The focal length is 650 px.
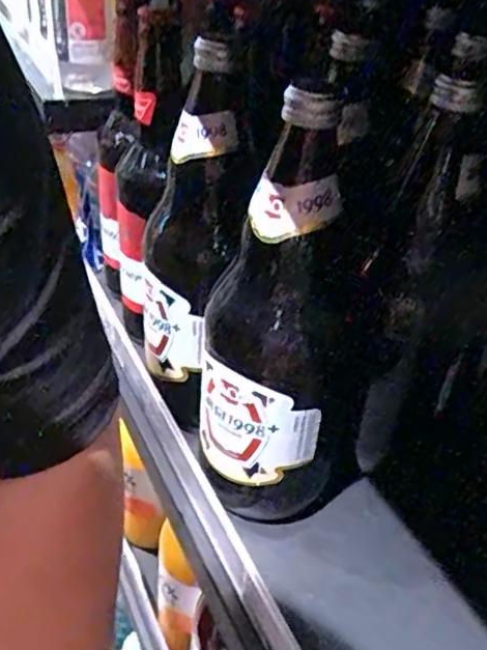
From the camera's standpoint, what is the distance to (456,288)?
0.50 metres

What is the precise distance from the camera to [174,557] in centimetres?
60.9

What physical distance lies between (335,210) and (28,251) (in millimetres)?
151

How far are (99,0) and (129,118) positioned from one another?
10.4cm

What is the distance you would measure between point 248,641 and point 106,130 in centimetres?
43.0

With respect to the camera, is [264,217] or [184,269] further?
[184,269]

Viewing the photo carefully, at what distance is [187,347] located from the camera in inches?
17.82

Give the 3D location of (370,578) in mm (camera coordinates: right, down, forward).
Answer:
(80, 159, 397)

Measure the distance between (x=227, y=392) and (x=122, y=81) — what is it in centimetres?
30.2

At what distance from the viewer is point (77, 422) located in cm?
29.6

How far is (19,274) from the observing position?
0.26 metres

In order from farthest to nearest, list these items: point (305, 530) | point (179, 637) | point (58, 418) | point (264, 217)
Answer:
point (179, 637) → point (305, 530) → point (264, 217) → point (58, 418)

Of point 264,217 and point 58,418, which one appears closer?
point 58,418

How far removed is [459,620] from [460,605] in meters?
0.01

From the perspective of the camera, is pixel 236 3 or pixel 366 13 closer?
pixel 366 13

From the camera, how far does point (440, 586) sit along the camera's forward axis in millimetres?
395

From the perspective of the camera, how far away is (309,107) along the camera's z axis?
301 millimetres

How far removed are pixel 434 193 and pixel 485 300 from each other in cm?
9.8

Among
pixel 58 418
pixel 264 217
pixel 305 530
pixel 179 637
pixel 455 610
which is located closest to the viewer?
pixel 58 418

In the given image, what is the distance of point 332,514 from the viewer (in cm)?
44.2

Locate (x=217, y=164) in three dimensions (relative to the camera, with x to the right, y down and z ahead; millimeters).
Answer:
(-16, -99, 407)

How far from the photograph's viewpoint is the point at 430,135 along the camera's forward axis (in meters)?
0.40

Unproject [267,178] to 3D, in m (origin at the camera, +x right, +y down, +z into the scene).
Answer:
(0.012, -0.073, 0.328)
